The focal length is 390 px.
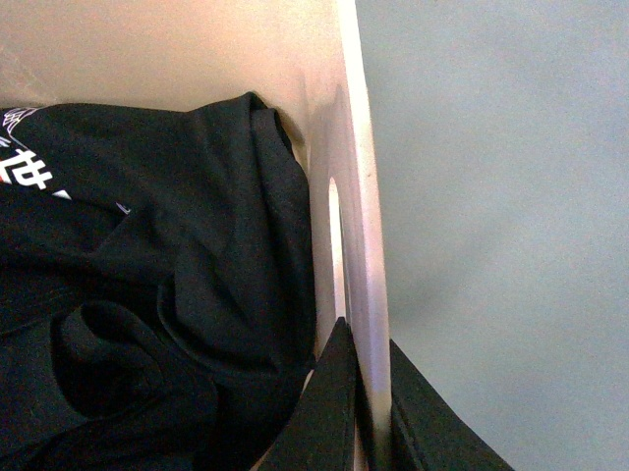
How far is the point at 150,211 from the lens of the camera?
8.74 inches

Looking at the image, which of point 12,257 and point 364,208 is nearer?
point 364,208

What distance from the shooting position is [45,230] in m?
0.227

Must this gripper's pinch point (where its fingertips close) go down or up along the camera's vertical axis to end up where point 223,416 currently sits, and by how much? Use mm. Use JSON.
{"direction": "down", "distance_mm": 79}

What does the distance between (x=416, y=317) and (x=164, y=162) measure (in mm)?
241

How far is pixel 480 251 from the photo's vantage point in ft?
1.153

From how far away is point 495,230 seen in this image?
35.4cm

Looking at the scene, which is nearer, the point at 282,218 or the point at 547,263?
the point at 282,218

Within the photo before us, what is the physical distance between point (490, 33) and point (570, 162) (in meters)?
0.144

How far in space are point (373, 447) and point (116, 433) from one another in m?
0.195

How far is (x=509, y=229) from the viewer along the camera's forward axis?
1.163ft

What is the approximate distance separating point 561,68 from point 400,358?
41.1 cm

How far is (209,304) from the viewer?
207 mm

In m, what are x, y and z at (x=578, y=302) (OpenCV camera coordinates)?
(0.238, 0.056, 0.350)

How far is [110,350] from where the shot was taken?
212 millimetres

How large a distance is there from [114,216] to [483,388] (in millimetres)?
322

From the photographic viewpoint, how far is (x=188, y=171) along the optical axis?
21.6 centimetres

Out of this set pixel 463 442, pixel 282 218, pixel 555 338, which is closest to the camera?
pixel 463 442

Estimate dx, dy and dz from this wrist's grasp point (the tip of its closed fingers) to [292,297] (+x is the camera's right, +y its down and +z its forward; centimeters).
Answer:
(-2.0, 0.8, 10.5)

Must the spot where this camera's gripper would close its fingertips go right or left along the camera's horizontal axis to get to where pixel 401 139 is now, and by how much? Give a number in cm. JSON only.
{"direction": "right", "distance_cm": 7.2}

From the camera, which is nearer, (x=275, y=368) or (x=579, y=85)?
(x=275, y=368)

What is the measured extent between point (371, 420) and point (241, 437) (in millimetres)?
180

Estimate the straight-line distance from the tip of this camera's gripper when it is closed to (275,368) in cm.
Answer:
11.9

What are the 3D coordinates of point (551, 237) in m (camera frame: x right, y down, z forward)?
(0.217, -0.002, 0.355)

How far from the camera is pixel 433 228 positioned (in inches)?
13.86

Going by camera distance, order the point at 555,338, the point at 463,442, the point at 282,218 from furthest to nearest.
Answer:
the point at 555,338
the point at 282,218
the point at 463,442

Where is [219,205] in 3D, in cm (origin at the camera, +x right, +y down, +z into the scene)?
(-5.1, -1.9, 21.0)
